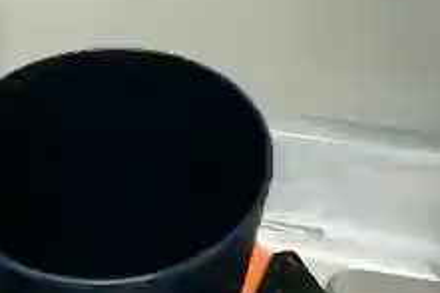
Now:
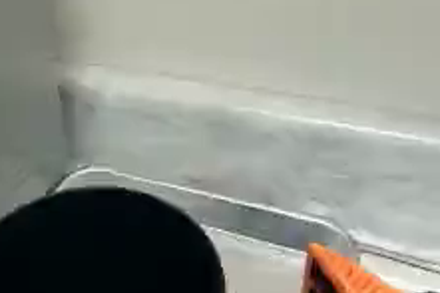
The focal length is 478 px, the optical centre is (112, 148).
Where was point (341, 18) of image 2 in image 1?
[179, 41]
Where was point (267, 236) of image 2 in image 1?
hidden
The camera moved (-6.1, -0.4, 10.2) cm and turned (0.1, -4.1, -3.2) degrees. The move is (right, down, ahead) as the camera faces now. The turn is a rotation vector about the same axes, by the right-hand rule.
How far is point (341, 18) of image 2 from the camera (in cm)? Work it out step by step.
Same point in image 1: (179, 41)
Lens distortion: small
Corrected for the turn = (179, 41) rotated by (-0.1, 4.1, 3.2) degrees = (220, 45)
Disparity in x = 220 − 341 = -121 px
Pixels from centre = 220 − 112 = 108 px
Depth = (focal length × move right − pixels from centre × move ahead) ÷ disparity = (478 × (-6.1) − 108 × 10.2) ÷ (-121) = (-2915.8 − 1101.6) ÷ (-121) = -4017.4 ÷ (-121) = 33.2 cm
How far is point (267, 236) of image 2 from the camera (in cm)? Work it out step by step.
Same point in image 1: hidden, so can't triangulate
Depth by eye ≈ 37.2 cm
